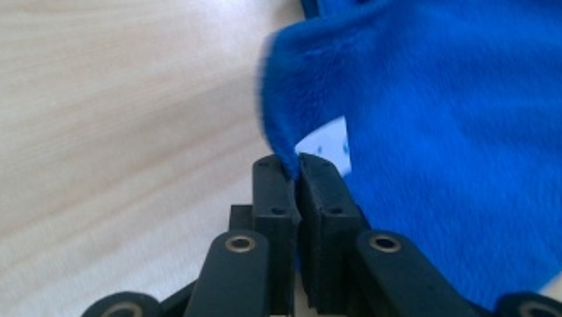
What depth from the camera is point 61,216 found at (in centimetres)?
11.5

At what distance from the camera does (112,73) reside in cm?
15.0

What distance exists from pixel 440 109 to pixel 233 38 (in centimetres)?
9.6

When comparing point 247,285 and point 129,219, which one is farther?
point 129,219

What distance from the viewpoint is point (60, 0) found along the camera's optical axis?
0.17 metres

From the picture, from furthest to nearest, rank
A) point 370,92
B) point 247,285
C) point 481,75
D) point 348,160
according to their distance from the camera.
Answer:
point 481,75
point 370,92
point 348,160
point 247,285

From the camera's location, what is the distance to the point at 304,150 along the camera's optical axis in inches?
4.60

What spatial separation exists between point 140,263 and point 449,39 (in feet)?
0.53

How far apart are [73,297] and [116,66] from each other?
0.09m

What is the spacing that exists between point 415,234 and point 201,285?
0.237 ft

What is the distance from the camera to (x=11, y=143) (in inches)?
4.94

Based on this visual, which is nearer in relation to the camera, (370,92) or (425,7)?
(370,92)

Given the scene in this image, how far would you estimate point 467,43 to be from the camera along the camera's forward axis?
0.569ft

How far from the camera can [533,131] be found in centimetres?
14.6

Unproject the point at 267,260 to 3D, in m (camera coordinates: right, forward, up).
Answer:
(-0.003, 0.067, -0.019)

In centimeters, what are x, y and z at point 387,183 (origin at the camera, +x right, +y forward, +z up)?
(3.3, 11.9, -0.8)

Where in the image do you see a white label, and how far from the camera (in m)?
[326,143], 0.123 m

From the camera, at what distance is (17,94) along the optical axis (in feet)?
0.45

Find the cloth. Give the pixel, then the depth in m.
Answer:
(469, 114), 0.152 m
